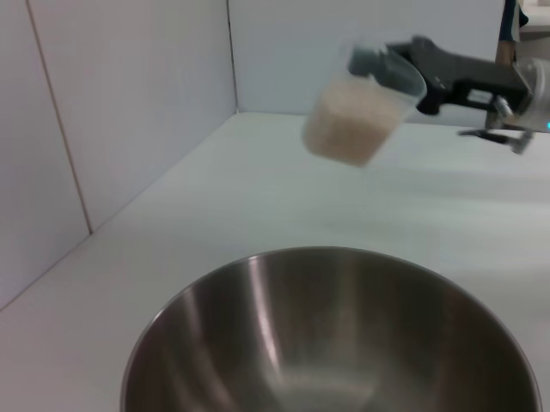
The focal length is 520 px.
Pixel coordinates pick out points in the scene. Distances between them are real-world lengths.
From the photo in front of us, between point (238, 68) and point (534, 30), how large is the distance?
110.9 cm

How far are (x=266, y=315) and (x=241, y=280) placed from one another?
0.114 ft

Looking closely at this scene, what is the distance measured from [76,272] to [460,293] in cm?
36.9

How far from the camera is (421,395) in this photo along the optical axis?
0.360 metres

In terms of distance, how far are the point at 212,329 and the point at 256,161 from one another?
0.394 meters

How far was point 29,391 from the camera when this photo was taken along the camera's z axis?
403 millimetres

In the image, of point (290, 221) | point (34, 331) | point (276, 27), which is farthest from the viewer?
point (276, 27)

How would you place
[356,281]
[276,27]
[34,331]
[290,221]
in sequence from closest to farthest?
[356,281]
[34,331]
[290,221]
[276,27]

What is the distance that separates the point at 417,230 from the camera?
555 mm

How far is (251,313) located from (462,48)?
542 mm

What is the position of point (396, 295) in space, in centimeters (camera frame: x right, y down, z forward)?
(9.1, 6.3, 37.5)

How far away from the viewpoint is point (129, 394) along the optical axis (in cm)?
27.1

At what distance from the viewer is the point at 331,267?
1.278 ft

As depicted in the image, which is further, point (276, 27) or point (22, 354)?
point (276, 27)

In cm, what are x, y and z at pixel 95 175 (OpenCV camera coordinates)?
(-19.2, -3.6, 58.2)

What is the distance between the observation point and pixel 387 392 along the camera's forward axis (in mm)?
372

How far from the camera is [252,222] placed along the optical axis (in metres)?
0.591

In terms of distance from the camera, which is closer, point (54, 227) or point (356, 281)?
point (356, 281)

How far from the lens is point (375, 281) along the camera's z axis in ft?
1.252

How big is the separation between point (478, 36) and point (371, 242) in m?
0.371

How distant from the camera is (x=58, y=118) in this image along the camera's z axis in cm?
51.8

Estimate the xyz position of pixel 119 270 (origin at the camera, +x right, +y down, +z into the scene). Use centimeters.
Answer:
(-15.1, 6.3, 52.8)
